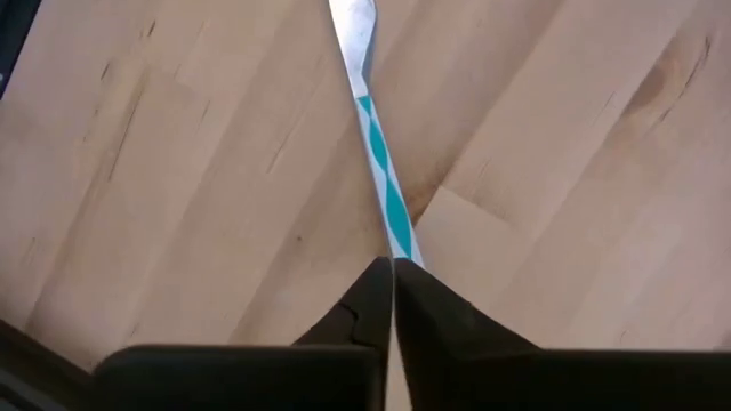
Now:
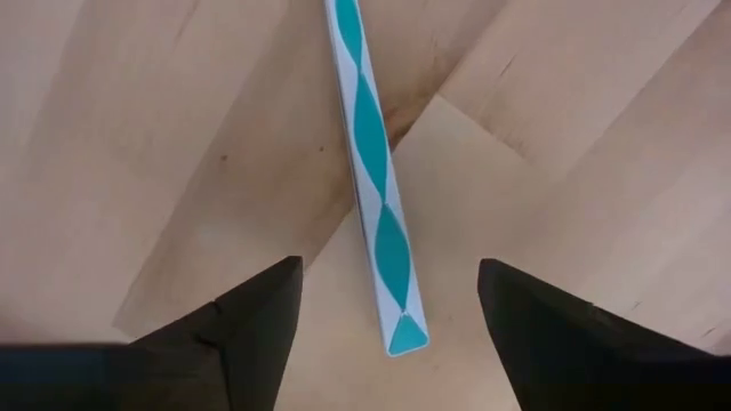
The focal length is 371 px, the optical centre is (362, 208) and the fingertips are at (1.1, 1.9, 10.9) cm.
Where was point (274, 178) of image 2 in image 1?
[333, 251]
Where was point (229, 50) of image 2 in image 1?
[304, 167]
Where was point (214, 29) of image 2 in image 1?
[295, 154]
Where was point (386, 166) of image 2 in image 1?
[410, 236]
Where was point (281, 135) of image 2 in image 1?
[337, 221]
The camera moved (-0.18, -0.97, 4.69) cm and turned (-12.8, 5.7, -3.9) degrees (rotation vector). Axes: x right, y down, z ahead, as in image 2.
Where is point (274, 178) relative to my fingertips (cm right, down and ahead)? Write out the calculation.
In image 1: (333, 251)
Lens distortion: small
Corrected for the turn = (333, 251) rotated by (12.8, -5.7, 3.9) degrees = (295, 164)
Disparity in x = 295 - 274 = 21 px
Pixels from centre = 295 - 362 = -67 px
Depth = (focal length * move right - pixels from centre * move ahead) / disparity = (371 * (-0.18) - (-67) * 4.69) / 21 = (-66.78 - (-314.23)) / 21 = 247.45 / 21 = 11.8 cm
Right of the camera = (x - centre x) * depth / focal length = (274 - 362) * 11.8 / 371 = -2.8 cm
Down from the camera = (y - centre y) * depth / focal length = (178 - 208) * 11.8 / 371 = -1.0 cm
From the fingertips = (right, down, depth) - fingertips = (-2.8, -1.0, 11.8) - (1.1, 1.9, 10.9) = (-3.9, -2.9, 0.9) cm
Between the fingers? no
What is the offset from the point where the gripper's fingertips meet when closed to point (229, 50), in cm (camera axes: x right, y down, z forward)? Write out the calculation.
In image 1: (304, 167)
Lens distortion: small
Corrected for the turn = (304, 167) rotated by (12.8, -5.7, 3.9) degrees = (267, 72)
Disparity in x = 267 - 229 = 38 px
Pixels from centre = 267 - 362 = -95 px
Depth = (focal length * move right - pixels from centre * move ahead) / disparity = (371 * (-0.18) - (-95) * 4.69) / 38 = (-66.78 - (-445.55)) / 38 = 378.77 / 38 = 10.0 cm
Right of the camera = (x - centre x) * depth / focal length = (229 - 362) * 10.0 / 371 = -3.6 cm
Down from the camera = (y - centre y) * depth / focal length = (50 - 208) * 10.0 / 371 = -4.3 cm
From the fingertips = (right, down, depth) - fingertips = (-3.6, -4.3, 10.0) - (1.1, 1.9, 10.9) = (-4.7, -6.2, -0.9) cm
Between the fingers? no
